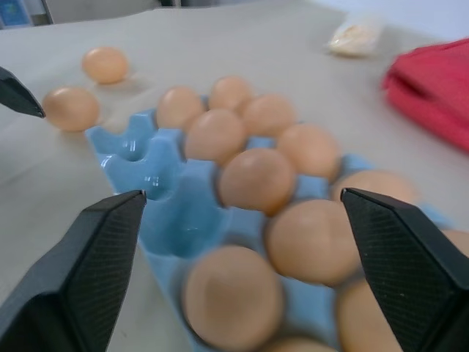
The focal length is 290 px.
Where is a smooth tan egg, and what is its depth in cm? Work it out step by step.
Position in the image: (231, 295)
Edges: (193, 330), (272, 270)
Span in pixels = sqrt((272 - 193)**2 + (330 - 270)**2) = 99 px
Real span ~ 3.9 cm
Depth = focal length * real span / span in pixels = 290 * 3.9 / 99 = 11.4 cm
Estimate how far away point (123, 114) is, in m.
0.294
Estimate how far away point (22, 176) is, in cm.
22.1
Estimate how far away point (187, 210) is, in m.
0.170
